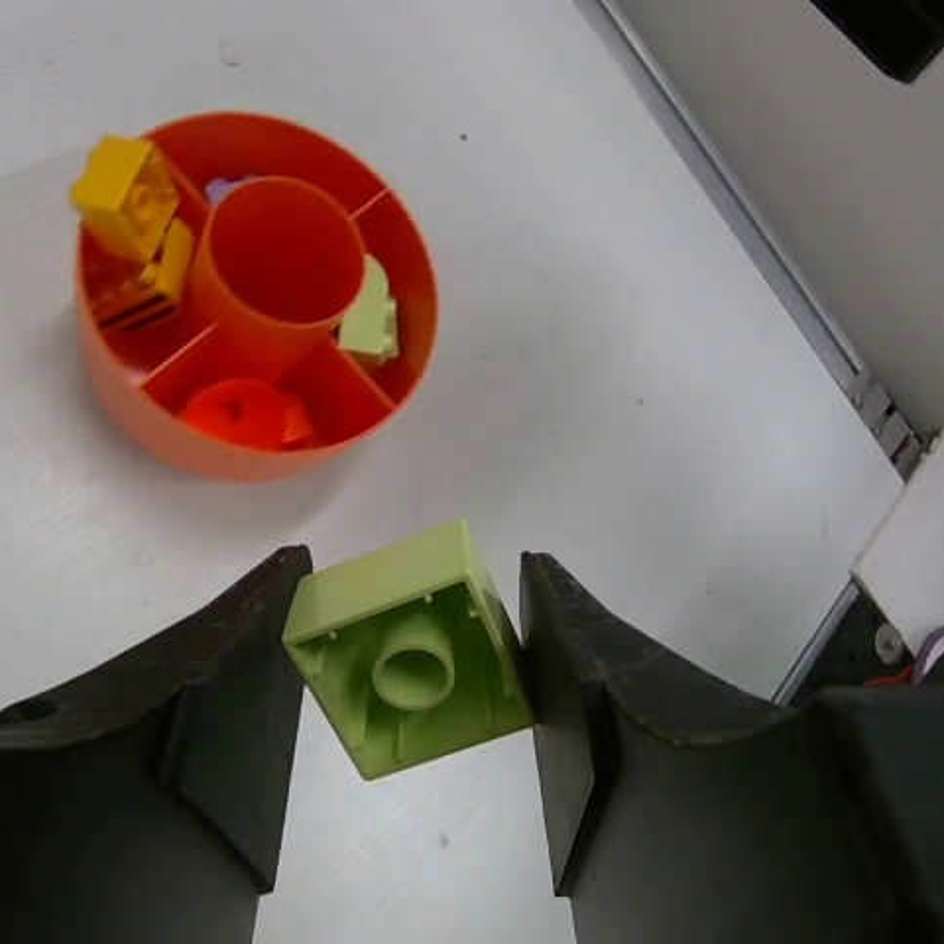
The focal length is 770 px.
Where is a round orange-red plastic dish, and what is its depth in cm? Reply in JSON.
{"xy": [288, 236], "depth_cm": 32.3}
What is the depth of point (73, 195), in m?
0.271
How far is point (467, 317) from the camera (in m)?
0.463
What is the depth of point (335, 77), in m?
0.455
